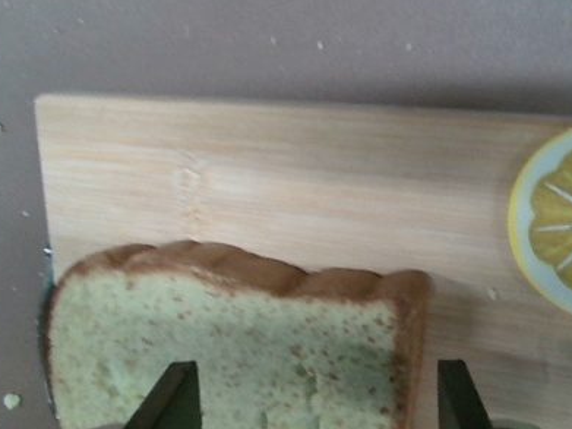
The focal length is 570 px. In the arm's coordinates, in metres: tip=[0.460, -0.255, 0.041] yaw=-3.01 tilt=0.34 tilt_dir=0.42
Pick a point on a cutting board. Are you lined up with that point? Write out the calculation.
Cutting board: at (312, 186)
Going straight down, the gripper lands at: (333, 360)
Offset right in the picture: about -0.014 m
Offset up in the picture: about 0.049 m
Picture right, in the arm's axes = (cos(yaw), sin(yaw)) = (cos(-3.01), sin(-3.01)) = (-0.991, -0.131)
Picture up, in the arm's axes = (-sin(yaw), cos(yaw)) = (0.131, -0.991)
Move = offset right * picture right + offset up * picture up = -0.014 * (-0.991, -0.131) + 0.049 * (0.131, -0.991) = (0.020, -0.047) m
Goal = tip + move = (0.460, -0.255) + (0.020, -0.047) = (0.480, -0.302) m
Distance to move = sqrt(0.020^2 + (-0.047)^2) = 0.051 m
Lined up (within 0.02 m)? 0.051 >= 0.02, so no
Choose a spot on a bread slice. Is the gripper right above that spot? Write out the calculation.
Bread slice: at (309, 356)
Going straight down, the gripper lands at: (333, 360)
Offset right in the picture: about -0.008 m
Offset up in the picture: about -0.001 m
Picture right, in the arm's axes = (cos(yaw), sin(yaw)) = (cos(-3.01), sin(-3.01)) = (-0.991, -0.131)
Picture up, in the arm's axes = (-sin(yaw), cos(yaw)) = (0.131, -0.991)
Move = offset right * picture right + offset up * picture up = -0.008 * (-0.991, -0.131) + (-0.001) * (0.131, -0.991) = (0.008, 0.002) m
Goal = tip + move = (0.460, -0.255) + (0.008, 0.002) = (0.468, -0.253) m
Distance to move = sqrt(0.008^2 + 0.002^2) = 0.008 m
Lined up (within 0.02 m)? 0.008 < 0.02, so yes
